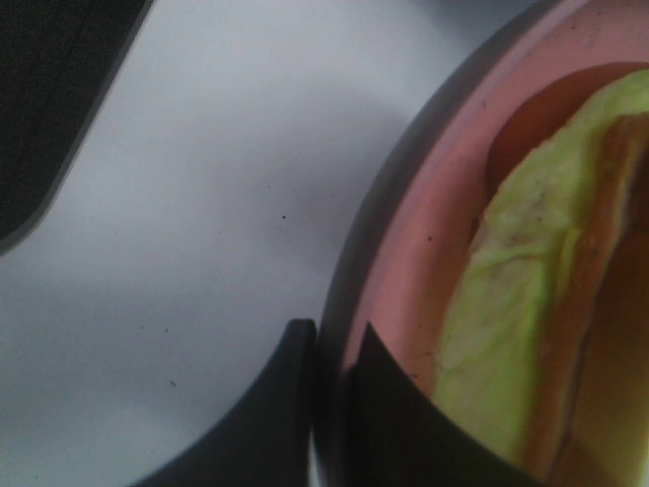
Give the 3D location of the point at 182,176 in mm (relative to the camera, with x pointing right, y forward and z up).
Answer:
(-65, 233, 22)

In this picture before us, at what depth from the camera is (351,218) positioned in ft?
0.955

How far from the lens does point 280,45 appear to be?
242 millimetres

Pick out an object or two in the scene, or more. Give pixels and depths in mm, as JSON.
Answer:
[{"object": "sandwich", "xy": [507, 316], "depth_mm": 115}]

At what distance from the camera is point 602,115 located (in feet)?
0.386

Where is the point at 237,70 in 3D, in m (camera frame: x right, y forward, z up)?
(-0.040, 0.234, 0.071)

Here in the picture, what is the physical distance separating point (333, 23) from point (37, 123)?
0.142 m

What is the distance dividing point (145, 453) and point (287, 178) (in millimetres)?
159

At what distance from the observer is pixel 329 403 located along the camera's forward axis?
9.4 cm

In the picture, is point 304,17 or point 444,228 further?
point 304,17

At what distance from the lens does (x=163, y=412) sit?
0.261 m

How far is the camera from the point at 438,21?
29.0 cm

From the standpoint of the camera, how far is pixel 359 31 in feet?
0.864

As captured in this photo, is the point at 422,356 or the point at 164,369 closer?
the point at 422,356

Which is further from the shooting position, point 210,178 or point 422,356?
point 210,178

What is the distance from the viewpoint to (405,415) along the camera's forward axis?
7.7cm

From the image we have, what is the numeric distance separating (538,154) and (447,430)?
0.071 meters

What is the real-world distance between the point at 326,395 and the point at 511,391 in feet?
0.150
